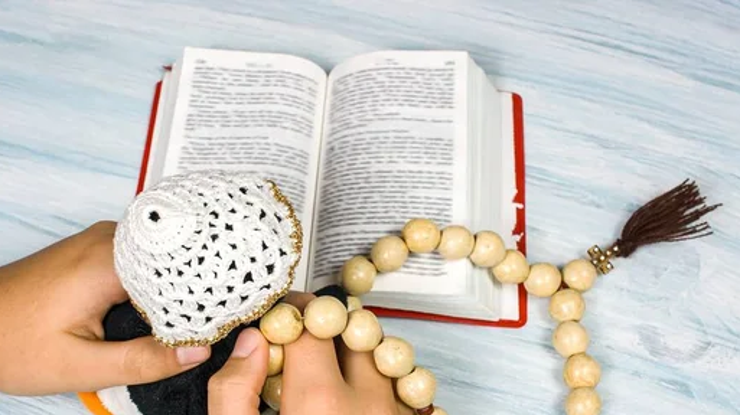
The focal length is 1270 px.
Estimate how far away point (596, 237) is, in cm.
62.4
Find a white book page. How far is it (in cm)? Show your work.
Location: (393, 164)
Edges: (372, 300), (410, 52)
Span in the image = √((410 - 372)² + (300 - 52)²) = 251 px
Physical span ≈ 12.2 cm
Distance = focal length × physical span / span in the image = 1270 × 12.2 / 251 = 61.7 cm
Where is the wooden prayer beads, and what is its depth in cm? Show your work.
Location: (424, 381)
Edges: (277, 306), (597, 412)
Span in the image = √((597 - 277)² + (412 - 306)²) = 337 px
Physical span ≈ 15.0 cm
Distance = focal length × physical span / span in the image = 1270 × 15.0 / 337 = 56.5 cm
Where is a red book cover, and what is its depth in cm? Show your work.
Location: (404, 311)
Edges: (147, 141), (525, 248)
Span in the image = √((525 - 147)² + (248 - 141)²) = 393 px
Physical span ≈ 19.8 cm
Distance = focal length × physical span / span in the image = 1270 × 19.8 / 393 = 64.0 cm
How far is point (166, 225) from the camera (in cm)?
44.1
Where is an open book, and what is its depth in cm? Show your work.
Location: (361, 162)
Edges: (162, 78), (522, 228)
Span in the image = √((522 - 162)² + (228 - 78)²) = 390 px
Physical span ≈ 19.1 cm
Distance = focal length × physical span / span in the image = 1270 × 19.1 / 390 = 62.2 cm
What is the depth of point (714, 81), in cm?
66.3
